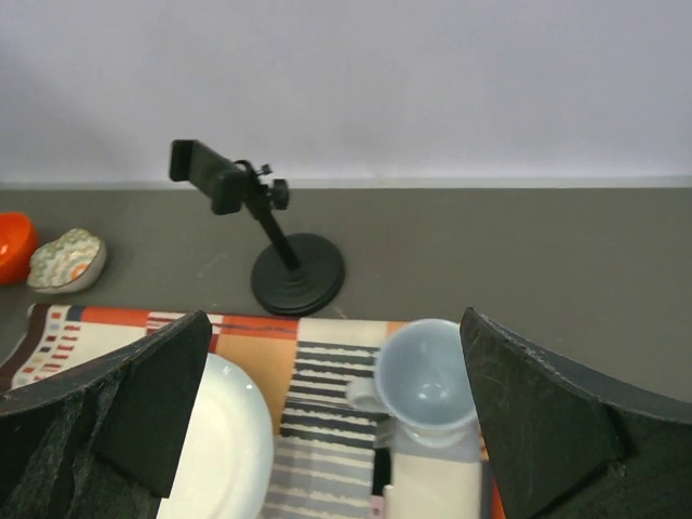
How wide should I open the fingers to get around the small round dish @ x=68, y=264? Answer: 9.7 cm
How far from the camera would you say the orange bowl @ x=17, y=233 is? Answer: 57.2 cm
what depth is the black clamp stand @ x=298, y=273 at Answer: 48.5 cm
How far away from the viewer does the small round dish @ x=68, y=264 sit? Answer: 53.8 cm
